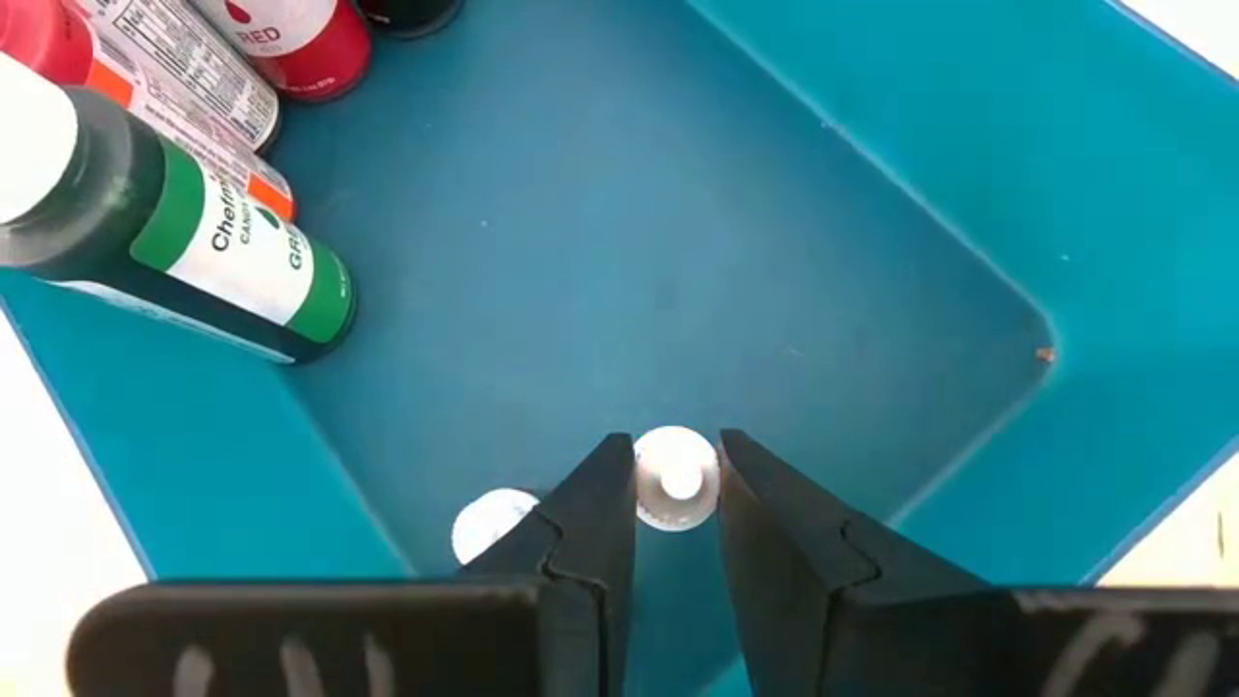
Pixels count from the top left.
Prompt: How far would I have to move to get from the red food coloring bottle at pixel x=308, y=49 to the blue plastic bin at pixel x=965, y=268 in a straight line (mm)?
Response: It comes to 191 mm.

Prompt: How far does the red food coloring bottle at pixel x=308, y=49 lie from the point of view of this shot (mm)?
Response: I'd say 177 mm.

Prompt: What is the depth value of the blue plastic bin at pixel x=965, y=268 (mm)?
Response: 163 mm.

